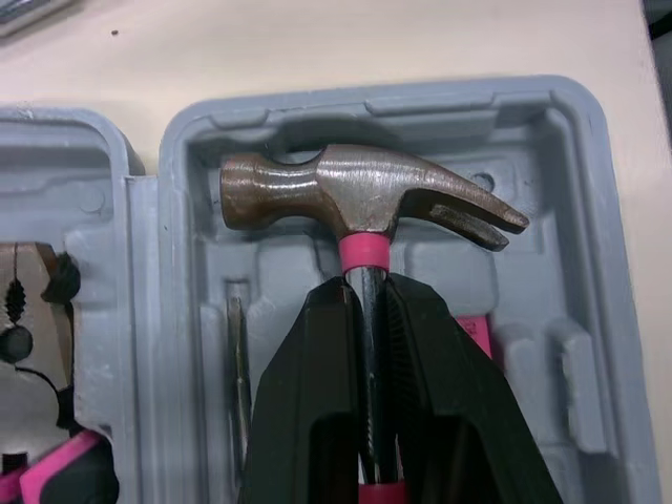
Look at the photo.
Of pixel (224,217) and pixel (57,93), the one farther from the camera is pixel (57,93).
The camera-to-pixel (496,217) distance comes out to 10.8cm.
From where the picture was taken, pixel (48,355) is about 11.3cm away.
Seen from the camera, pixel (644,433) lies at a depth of 10.0cm.
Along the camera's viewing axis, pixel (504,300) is 11.1cm out.
